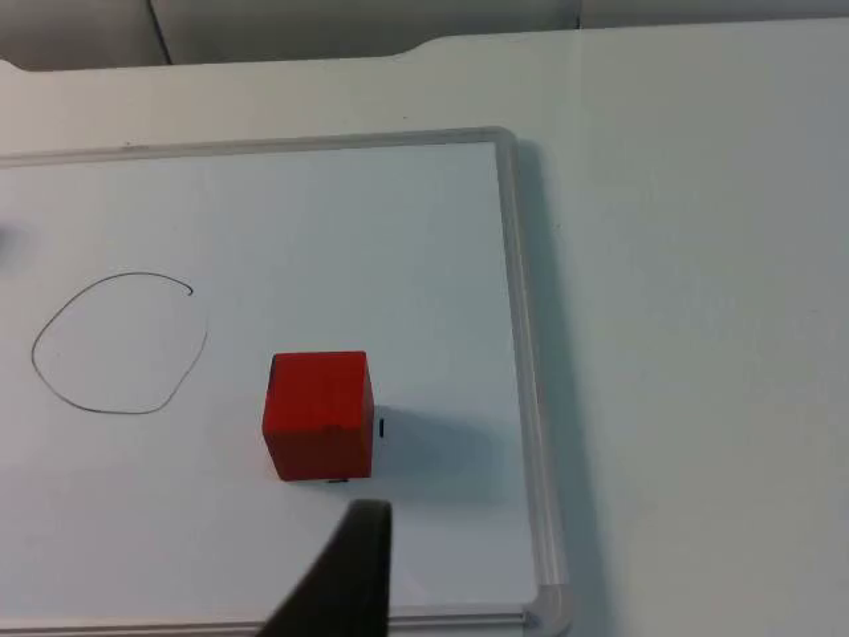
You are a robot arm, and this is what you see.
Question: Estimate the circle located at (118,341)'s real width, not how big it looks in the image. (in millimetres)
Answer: 108 mm

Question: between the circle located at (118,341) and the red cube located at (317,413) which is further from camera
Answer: the circle

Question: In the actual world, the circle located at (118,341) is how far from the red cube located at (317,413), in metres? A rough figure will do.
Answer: 0.18 m

